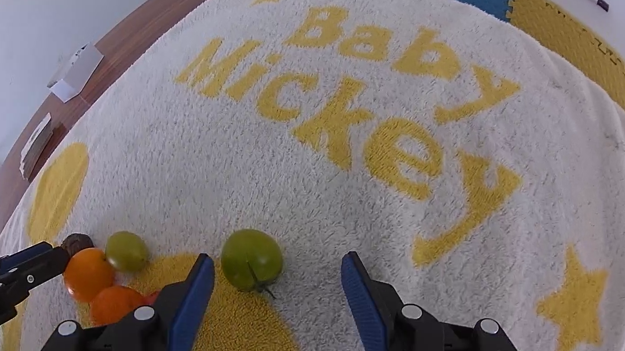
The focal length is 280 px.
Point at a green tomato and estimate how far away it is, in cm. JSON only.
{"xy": [252, 260], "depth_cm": 11.7}
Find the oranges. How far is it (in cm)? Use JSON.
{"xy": [89, 274], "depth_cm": 14.3}
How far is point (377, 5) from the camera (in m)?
0.208
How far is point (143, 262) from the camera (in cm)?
15.6
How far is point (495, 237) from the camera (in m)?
0.103
